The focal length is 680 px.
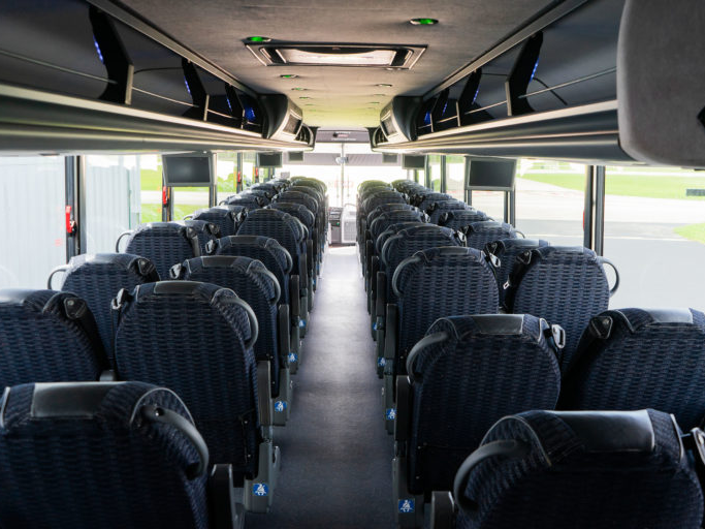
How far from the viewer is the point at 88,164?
7.19 meters

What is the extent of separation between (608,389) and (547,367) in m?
0.40

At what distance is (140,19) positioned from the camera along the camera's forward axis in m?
3.87

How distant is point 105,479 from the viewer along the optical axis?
1.67 meters

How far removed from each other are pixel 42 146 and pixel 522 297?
3.01 metres

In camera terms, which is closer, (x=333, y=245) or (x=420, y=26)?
(x=420, y=26)

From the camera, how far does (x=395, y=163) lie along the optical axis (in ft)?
75.9

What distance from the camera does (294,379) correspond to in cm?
638

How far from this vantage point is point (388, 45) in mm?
4845

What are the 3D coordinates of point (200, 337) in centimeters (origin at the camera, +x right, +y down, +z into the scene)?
(-65, 31, 286)

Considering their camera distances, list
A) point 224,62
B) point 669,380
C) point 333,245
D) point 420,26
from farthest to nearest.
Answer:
point 333,245 > point 224,62 > point 420,26 > point 669,380

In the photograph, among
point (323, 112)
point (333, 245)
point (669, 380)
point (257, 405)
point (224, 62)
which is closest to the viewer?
point (669, 380)

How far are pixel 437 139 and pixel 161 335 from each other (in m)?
5.04

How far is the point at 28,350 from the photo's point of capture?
291cm

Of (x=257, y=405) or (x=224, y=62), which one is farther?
(x=224, y=62)

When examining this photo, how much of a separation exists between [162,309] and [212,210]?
239 inches

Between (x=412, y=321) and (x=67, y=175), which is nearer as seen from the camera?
(x=412, y=321)

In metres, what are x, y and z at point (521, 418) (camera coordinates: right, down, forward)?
(0.38, 0.35, 1.54)

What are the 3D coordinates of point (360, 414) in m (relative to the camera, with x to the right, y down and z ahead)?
(0.07, 1.22, 5.50)

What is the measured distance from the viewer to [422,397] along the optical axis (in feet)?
9.05

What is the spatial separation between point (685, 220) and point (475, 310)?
77.1 inches

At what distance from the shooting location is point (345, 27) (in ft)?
13.4

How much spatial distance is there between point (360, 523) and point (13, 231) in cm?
394
